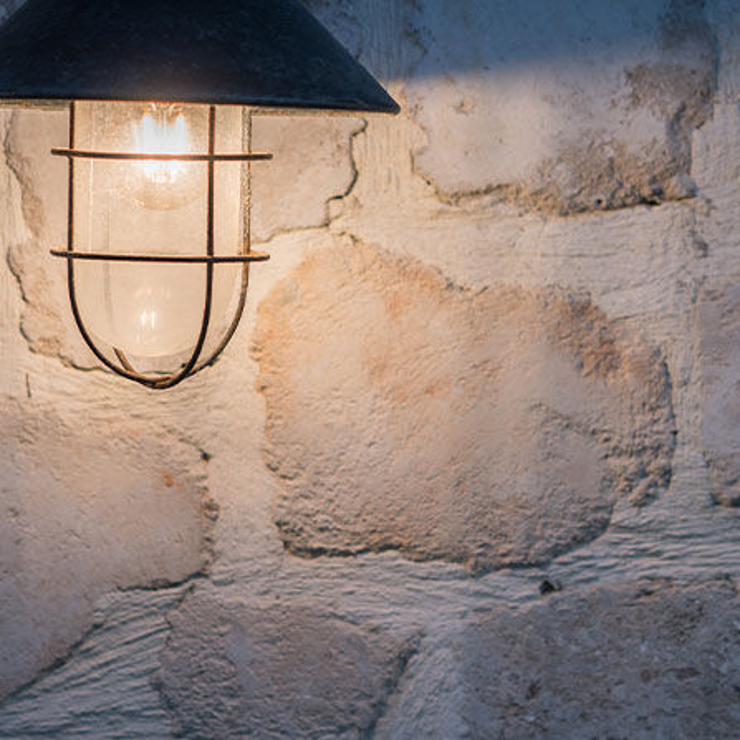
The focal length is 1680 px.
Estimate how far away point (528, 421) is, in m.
1.10
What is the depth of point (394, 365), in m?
1.10
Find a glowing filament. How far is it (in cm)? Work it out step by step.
Pixel: (163, 143)
Edge pixels: (159, 113), (166, 184)
Span in the image = √((166 - 159)² + (184 - 113)²) = 71 px
Physical span ≈ 4.1 cm
Distance from the camera = focal length × physical span / span in the image = 1680 × 4.1 / 71 = 97.0 cm
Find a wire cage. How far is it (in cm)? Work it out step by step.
Pixel: (136, 257)
Edge pixels: (153, 386), (212, 105)
Span in the image = √((212 - 153)² + (386 - 105)²) = 287 px
Physical span ≈ 17.7 cm
Distance from the camera = focal length × physical span / span in the image = 1680 × 17.7 / 287 = 103.6 cm
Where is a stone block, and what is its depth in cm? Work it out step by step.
Pixel: (451, 413)
Edge pixels: (259, 383), (672, 449)
Span in the image = √((672 - 259)² + (449 - 383)²) = 418 px
Physical span ≈ 27.5 cm
Distance from the camera = focal length × physical span / span in the image = 1680 × 27.5 / 418 = 110.5 cm
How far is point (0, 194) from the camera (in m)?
1.10
